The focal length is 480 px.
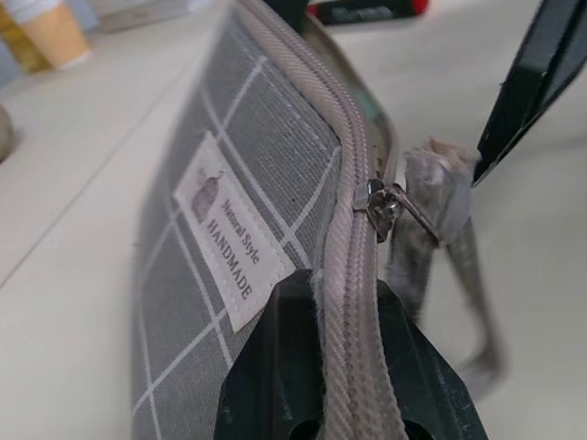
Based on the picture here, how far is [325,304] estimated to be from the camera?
73mm

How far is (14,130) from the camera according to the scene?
1.633 ft

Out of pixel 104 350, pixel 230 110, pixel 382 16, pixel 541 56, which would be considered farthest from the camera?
pixel 382 16

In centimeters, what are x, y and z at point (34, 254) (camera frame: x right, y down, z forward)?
(-15.6, 2.1, 28.4)

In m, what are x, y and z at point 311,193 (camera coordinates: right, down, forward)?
(0.004, -0.006, 0.107)

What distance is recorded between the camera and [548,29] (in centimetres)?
12.7

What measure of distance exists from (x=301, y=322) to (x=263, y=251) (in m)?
0.04

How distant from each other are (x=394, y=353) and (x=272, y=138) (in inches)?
2.91

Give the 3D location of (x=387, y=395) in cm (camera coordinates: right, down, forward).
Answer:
(1.2, 2.3, 6.1)

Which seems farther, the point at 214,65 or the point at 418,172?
the point at 214,65

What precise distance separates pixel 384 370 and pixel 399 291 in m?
0.03

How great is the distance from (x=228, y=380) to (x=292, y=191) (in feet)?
0.18

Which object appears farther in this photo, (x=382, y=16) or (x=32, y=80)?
(x=32, y=80)

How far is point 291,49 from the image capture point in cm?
12.6

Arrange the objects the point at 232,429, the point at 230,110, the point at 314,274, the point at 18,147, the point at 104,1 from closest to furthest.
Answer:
1. the point at 232,429
2. the point at 314,274
3. the point at 230,110
4. the point at 18,147
5. the point at 104,1

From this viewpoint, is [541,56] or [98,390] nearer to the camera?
[541,56]

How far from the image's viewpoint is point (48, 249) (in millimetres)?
282

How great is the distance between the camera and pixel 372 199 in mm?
86

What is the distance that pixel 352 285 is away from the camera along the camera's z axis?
74mm

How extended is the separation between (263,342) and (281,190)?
0.05m

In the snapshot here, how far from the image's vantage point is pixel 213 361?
12.4 cm

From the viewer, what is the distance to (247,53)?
14.7 centimetres

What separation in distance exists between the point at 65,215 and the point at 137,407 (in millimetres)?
190
